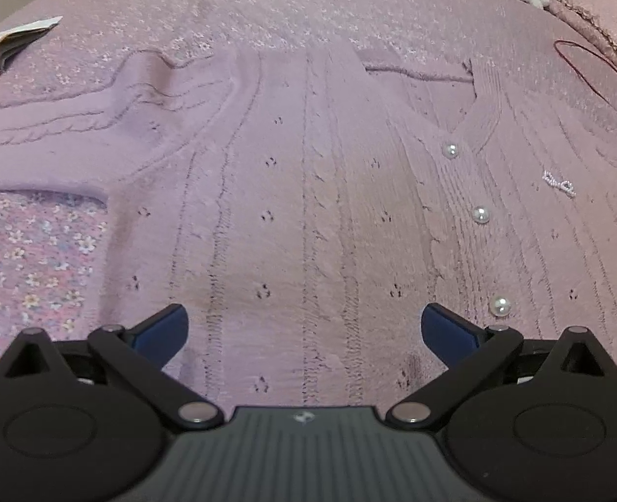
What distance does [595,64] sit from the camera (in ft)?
1.56

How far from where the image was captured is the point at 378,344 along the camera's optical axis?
0.18m

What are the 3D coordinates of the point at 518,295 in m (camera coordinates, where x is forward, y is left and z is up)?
(0.199, -0.129, -0.030)

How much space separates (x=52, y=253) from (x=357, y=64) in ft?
1.03

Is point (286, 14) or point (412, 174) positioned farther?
point (286, 14)

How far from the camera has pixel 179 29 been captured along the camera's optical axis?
0.35m

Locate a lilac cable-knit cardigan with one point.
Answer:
(300, 189)

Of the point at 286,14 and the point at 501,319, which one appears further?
the point at 286,14

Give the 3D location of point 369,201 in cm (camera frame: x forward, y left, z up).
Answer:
(23.0, -3.9, 3.1)

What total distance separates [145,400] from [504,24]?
28.77 inches

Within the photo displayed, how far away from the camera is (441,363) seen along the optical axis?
0.17 m

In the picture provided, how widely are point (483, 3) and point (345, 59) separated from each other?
0.52 m

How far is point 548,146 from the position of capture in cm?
28.9

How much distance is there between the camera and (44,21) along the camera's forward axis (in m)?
0.41

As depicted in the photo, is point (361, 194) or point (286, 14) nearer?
point (361, 194)

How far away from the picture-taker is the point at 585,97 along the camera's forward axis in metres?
0.38

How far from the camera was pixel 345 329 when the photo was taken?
183mm

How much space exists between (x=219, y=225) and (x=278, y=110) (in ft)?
0.40
